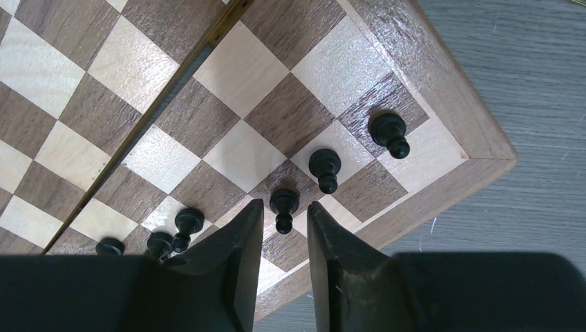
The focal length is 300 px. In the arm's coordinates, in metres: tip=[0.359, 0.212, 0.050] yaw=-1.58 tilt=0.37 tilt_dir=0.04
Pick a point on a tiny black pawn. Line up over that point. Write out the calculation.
Tiny black pawn: at (283, 203)
Spot straight below the gripper: (283, 205)
Gap right in the picture ≈ 0.000 m
Gap up in the picture ≈ 0.000 m
Picture right, in the arm's axes = (cos(yaw), sin(yaw)) = (cos(-1.58), sin(-1.58)) = (-0.009, -1.000)
Picture up, in the arm's axes = (-sin(yaw), cos(yaw)) = (1.000, -0.009)
Move = gap right * picture right + gap up * picture up = 0.000 * (-0.009, -1.000) + 0.000 * (1.000, -0.009) = (0.000, 0.000) m
New position = tip + move = (0.359, 0.212) + (0.000, 0.000) = (0.359, 0.212) m
Distance to move = sqrt(0.000^2 + 0.000^2) = 0.000 m
Lined up before moving (within 0.02 m)? 0.000 < 0.02, so yes
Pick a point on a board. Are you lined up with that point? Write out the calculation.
Board: at (345, 60)
Spot straight below the gripper: (283, 205)
Gap right in the picture ≈ 0.026 m
Gap up in the picture ≈ 0.068 m
Picture right, in the arm's axes = (cos(yaw), sin(yaw)) = (cos(-1.58), sin(-1.58)) = (-0.009, -1.000)
Picture up, in the arm's axes = (-sin(yaw), cos(yaw)) = (1.000, -0.009)
Move = gap right * picture right + gap up * picture up = 0.026 * (-0.009, -1.000) + 0.068 * (1.000, -0.009) = (0.068, -0.027) m
New position = tip + move = (0.359, 0.212) + (0.068, -0.027) = (0.427, 0.185) m
Distance to move = sqrt(0.068^2 + (-0.027)^2) = 0.073 m
Lined up (within 0.02 m)? 0.073 >= 0.02, so no
